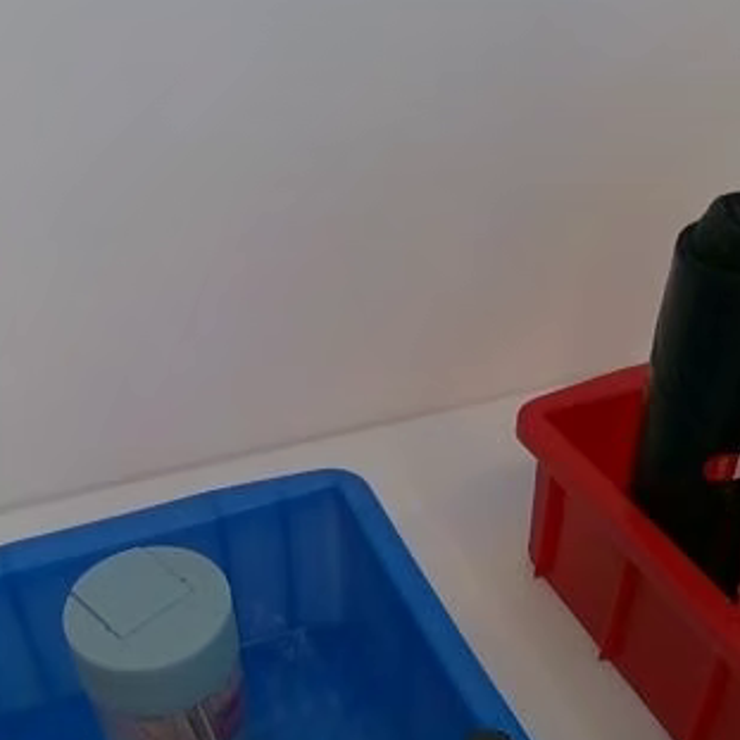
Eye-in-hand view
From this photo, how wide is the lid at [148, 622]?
4.5 cm, roughly.
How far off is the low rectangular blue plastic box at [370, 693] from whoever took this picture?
Somewhere near 32.8 cm.
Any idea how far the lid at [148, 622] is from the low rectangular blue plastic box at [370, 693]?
About 10.7 cm, straight-line.
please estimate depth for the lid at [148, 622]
It's about 25.7 cm away.
